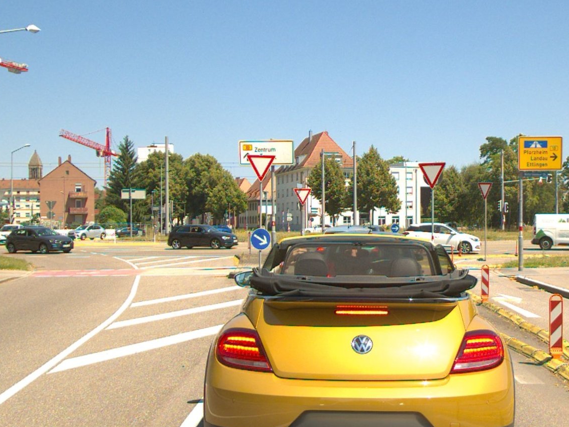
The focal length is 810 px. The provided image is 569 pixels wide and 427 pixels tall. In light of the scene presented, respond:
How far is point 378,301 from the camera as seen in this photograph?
4398 millimetres

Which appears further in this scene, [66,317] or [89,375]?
[66,317]

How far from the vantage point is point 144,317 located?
556 inches

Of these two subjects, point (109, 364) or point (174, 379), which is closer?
point (174, 379)

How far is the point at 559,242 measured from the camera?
139 ft

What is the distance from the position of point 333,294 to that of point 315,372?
53 centimetres

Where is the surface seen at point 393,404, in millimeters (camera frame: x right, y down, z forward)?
(523, 877, 3830)

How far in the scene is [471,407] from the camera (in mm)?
4000

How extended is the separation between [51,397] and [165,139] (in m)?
67.1

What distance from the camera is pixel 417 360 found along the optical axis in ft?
13.5

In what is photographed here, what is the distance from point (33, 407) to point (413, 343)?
4092mm

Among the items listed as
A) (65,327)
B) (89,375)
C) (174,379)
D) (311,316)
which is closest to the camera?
(311,316)

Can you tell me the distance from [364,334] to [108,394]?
4.01 m

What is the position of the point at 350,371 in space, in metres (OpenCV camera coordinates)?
(0.34, 0.77, 4.09)

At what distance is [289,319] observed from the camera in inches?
172

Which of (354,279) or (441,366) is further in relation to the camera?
(354,279)

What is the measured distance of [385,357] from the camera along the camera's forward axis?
13.5ft

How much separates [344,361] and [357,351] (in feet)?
0.27

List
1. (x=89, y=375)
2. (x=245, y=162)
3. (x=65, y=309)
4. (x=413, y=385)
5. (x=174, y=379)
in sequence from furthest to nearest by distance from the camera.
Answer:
(x=245, y=162), (x=65, y=309), (x=89, y=375), (x=174, y=379), (x=413, y=385)

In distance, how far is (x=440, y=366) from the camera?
4088 millimetres

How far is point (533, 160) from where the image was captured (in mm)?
26841

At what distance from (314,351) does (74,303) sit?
46.8 feet

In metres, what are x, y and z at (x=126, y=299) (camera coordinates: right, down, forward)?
(-3.44, 1.80, 18.05)
